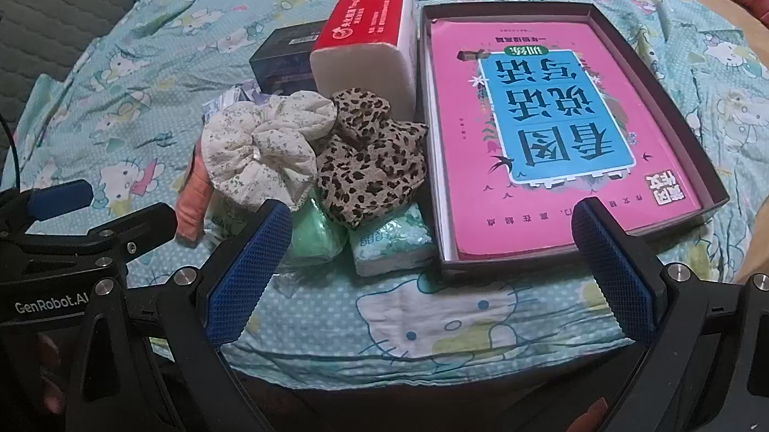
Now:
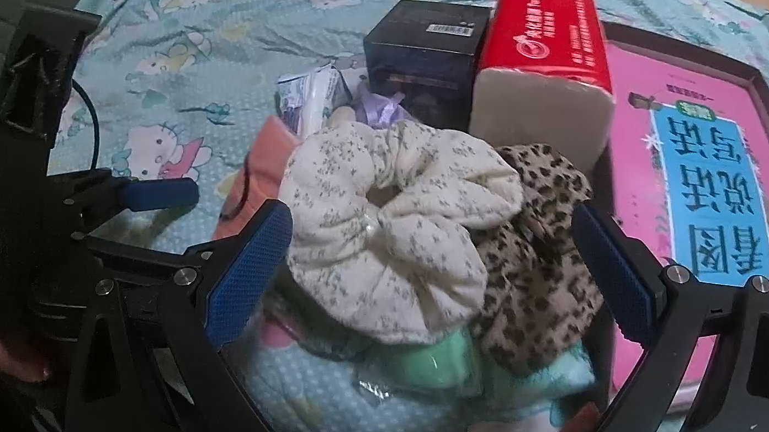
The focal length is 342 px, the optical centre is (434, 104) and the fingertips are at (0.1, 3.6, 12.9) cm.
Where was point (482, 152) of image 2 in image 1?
[310, 95]
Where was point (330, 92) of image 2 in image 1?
[236, 101]
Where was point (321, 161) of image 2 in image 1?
[223, 119]
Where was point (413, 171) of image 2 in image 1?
[274, 115]
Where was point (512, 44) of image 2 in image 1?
[330, 34]
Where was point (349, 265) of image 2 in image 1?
[243, 170]
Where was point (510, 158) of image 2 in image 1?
[332, 98]
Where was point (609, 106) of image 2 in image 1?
[395, 53]
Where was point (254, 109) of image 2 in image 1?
[189, 129]
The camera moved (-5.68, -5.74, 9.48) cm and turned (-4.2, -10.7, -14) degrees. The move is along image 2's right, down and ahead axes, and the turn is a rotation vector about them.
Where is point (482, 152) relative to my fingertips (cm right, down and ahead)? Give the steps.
In image 1: (310, 95)
Lens distortion: small
Without the rotation = (310, 95) rotated by (4.2, 10.7, 14) degrees = (386, 50)
Disparity in y = 50 − 152 = -102 px
Pixels from centre = 50 − 104 = -54 px
Depth = (focal length × move down − pixels from centre × move ahead) ÷ disparity = (342 × (-5.74) − (-54) × 9.48) ÷ (-102) = (-1963.08 − (-511.92)) ÷ (-102) = -1451.16 ÷ (-102) = 14.2 cm
Right of the camera = (x − centre x) × depth ÷ focal length = (482 − 434) × 14.2 ÷ 342 = 2.0 cm
Down from the camera = (y − centre y) × depth ÷ focal length = (152 − 104) × 14.2 ÷ 342 = 2.0 cm
Offset = (right, down, depth) − fingertips = (2.0, 2.0, 14.2) − (0.1, 3.6, 12.9) = (1.9, -1.6, 1.3) cm
Would closing now pinch that exact spot? no
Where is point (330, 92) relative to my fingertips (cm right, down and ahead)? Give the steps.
In image 1: (236, 101)
Lens distortion: too large to triangulate
Depth by eye ≈ 23.0 cm
Right of the camera ≈ -7.2 cm
Down from the camera ≈ -0.8 cm
Offset = (right, down, depth) − fingertips = (-7.2, -0.8, 23.0) − (0.1, 3.6, 12.9) = (-7.3, -4.4, 10.1) cm
Would closing now pinch that exact spot? no
